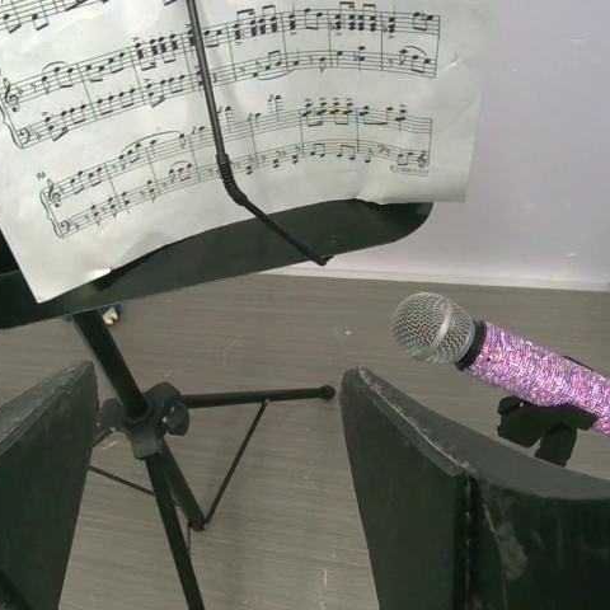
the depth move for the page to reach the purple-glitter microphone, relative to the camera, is farther
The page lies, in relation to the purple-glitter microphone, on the left side of it in the image.
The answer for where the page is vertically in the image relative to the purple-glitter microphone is up.
